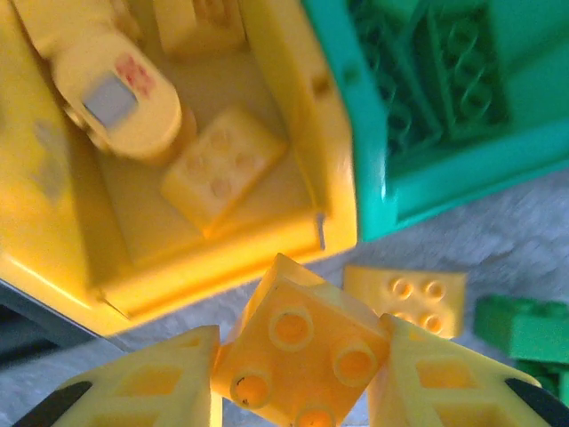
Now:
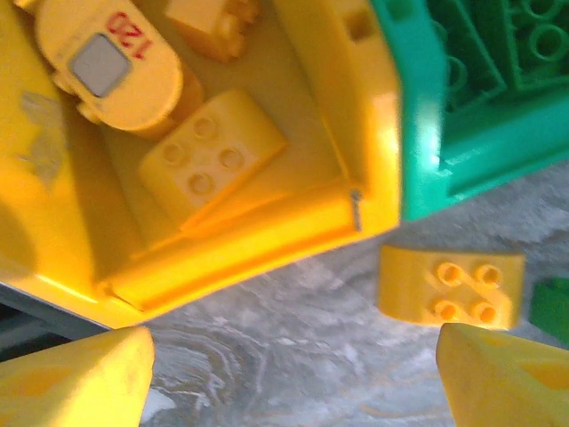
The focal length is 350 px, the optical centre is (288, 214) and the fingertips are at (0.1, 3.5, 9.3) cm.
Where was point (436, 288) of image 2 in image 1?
[390, 301]
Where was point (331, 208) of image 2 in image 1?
[300, 229]
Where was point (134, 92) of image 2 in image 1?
[138, 121]
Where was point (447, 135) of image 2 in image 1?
[392, 172]
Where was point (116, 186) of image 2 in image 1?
[109, 206]
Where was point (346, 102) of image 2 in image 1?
[311, 142]
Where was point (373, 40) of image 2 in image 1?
[331, 96]
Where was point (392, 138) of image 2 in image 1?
[347, 173]
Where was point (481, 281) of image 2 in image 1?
[429, 296]
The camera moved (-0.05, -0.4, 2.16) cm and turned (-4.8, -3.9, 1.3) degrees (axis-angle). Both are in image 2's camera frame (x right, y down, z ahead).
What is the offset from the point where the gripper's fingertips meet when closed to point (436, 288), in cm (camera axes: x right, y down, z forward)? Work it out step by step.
In image 1: (390, 301)
Lens distortion: small
Without the rotation = (390, 301) rotated by (4.8, 3.9, -1.3) degrees = (416, 269)
Disparity in x = 416 − 436 = -20 px
Pixels from centre = 416 − 288 = 128 px
Depth = (focal length × move right − pixels from centre × move ahead) ÷ disparity = (350 × (-0.05) − 128 × 2.16) ÷ (-20) = (-17.5 − 276.48) ÷ (-20) = -293.98 ÷ (-20) = 14.7 cm
Right of the camera = (x − centre x) × depth ÷ focal length = (436 − 288) × 14.7 ÷ 350 = 6.2 cm
Down from the camera = (y − centre y) × depth ÷ focal length = (288 − 214) × 14.7 ÷ 350 = 3.1 cm
Offset = (right, down, depth) − fingertips = (6.2, 3.1, 14.7) − (0.1, 3.5, 9.3) = (6.1, -0.4, 5.4) cm
Between the fingers? no
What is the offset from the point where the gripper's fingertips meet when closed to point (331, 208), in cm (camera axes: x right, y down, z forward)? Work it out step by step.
In image 1: (300, 229)
Lens distortion: small
Without the rotation = (300, 229) rotated by (4.8, 3.9, -1.3) degrees = (324, 199)
Disparity in y = 199 − 208 = -9 px, too small to triangulate
Estimated depth ≈ 12.0 cm
Right of the camera = (x − centre x) × depth ÷ focal length = (331 − 288) × 12.0 ÷ 350 = 1.5 cm
Down from the camera = (y − centre y) × depth ÷ focal length = (208 − 214) × 12.0 ÷ 350 = -0.2 cm
Offset = (right, down, depth) − fingertips = (1.5, -0.2, 12.0) − (0.1, 3.5, 9.3) = (1.4, -3.7, 2.7) cm
Between the fingers? no
